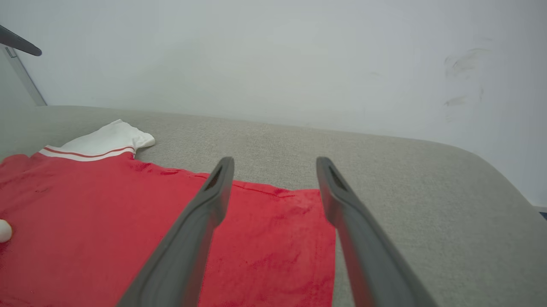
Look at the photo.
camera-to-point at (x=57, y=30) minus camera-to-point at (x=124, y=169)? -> I'd say 331 millimetres.
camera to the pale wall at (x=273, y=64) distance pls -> Approximately 537 millimetres.
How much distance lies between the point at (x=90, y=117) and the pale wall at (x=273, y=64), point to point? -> Close to 437 millimetres.
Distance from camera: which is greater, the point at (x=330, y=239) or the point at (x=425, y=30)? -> The point at (x=425, y=30), it's more distant.
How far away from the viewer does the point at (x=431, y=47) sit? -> It's 443 millimetres away.
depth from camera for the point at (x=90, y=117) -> About 442 millimetres from the camera.
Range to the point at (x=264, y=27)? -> The camera is 494 millimetres from the point at (x=264, y=27).
